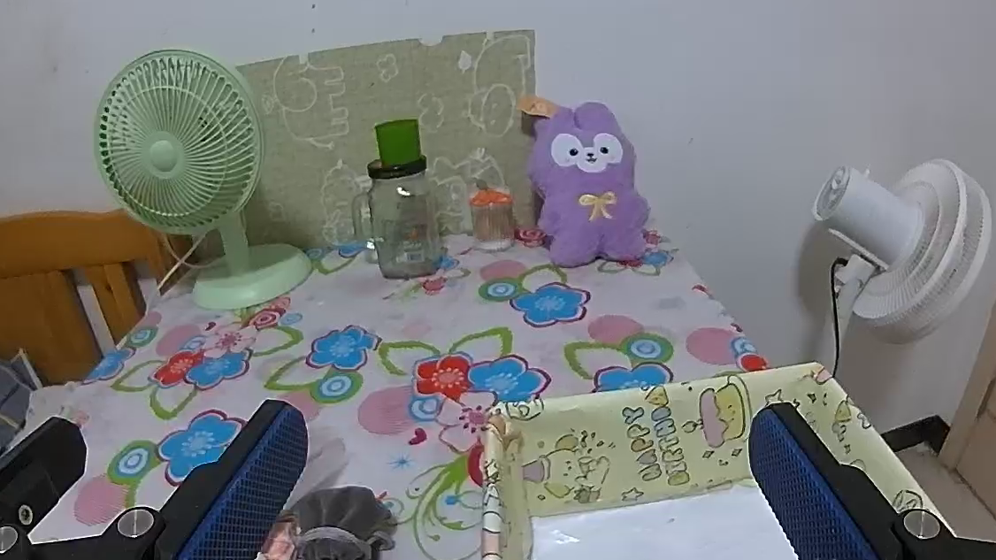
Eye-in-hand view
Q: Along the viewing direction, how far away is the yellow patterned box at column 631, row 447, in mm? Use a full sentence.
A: The camera is separated from the yellow patterned box at column 631, row 447 by 282 mm.
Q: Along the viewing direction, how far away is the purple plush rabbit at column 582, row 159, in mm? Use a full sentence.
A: The camera is separated from the purple plush rabbit at column 582, row 159 by 663 mm.
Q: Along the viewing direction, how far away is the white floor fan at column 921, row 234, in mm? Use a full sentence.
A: The camera is separated from the white floor fan at column 921, row 234 by 623 mm.
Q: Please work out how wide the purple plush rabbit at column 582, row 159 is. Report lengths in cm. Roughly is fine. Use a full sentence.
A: For the purple plush rabbit at column 582, row 159, the width is 12 cm.
